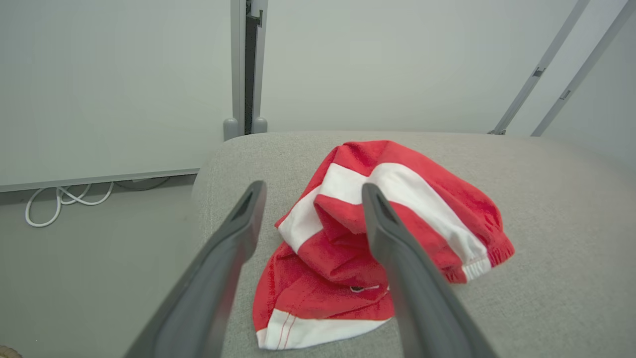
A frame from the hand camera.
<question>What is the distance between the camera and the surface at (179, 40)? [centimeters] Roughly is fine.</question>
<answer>50 cm</answer>
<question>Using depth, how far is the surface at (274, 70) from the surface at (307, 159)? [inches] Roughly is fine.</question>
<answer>14 in</answer>
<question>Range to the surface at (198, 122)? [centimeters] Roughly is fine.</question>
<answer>63 cm</answer>
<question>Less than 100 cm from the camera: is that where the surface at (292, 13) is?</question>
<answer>yes</answer>
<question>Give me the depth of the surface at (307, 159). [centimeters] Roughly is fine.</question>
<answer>35 cm</answer>
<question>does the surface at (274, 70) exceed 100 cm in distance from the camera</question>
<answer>no</answer>
